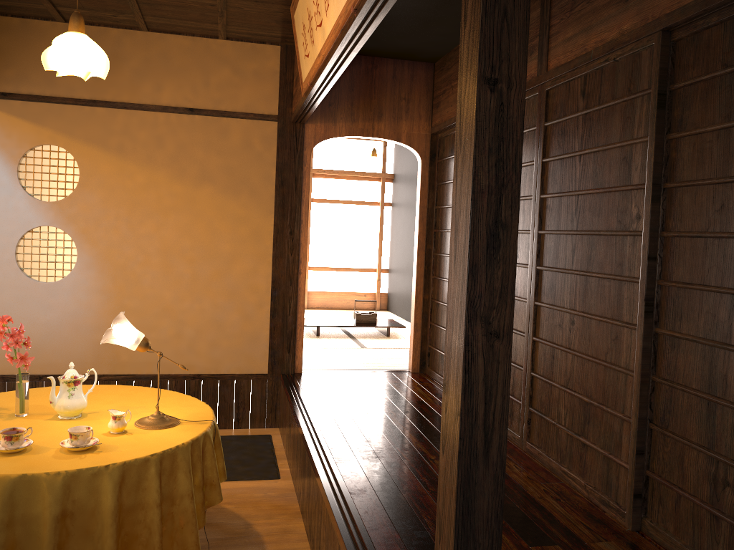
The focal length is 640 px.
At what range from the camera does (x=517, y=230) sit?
1.28 meters

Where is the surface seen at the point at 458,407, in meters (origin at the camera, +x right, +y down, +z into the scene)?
(0.18, 0.30, 1.28)

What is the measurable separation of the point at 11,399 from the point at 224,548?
1282 millimetres

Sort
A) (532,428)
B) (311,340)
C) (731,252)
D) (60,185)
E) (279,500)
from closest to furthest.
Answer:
(731,252), (532,428), (279,500), (311,340), (60,185)

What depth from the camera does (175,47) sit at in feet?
15.8

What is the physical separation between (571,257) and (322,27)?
5.51 feet

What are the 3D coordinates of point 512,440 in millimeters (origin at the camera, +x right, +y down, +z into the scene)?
(828, 1047, 3625)

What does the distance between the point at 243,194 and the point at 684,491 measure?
3645mm

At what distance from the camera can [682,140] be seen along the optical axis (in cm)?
244

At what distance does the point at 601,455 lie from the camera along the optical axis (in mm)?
2813

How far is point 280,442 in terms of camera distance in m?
4.77

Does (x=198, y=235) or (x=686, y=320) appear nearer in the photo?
(x=686, y=320)

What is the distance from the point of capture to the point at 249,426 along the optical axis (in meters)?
5.05

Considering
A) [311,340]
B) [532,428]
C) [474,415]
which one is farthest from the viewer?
[311,340]

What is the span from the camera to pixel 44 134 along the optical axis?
15.2ft

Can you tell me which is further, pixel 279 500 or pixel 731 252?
pixel 279 500

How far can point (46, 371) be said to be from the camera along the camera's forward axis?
4.72m

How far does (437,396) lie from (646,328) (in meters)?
2.26

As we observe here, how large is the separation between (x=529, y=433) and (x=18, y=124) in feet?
13.4

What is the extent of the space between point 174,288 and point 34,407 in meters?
1.92

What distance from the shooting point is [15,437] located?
7.97 feet

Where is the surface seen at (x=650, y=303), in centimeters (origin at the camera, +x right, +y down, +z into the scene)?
(113, 19, 253)

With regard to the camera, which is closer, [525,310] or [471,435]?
[471,435]
